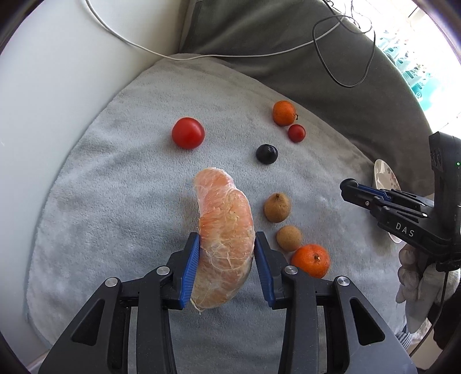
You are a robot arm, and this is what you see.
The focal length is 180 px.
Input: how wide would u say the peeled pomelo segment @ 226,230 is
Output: 1.3 inches.
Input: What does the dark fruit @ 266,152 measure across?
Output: 1.0 inches.
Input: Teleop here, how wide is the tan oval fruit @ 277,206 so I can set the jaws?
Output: 1.1 inches.
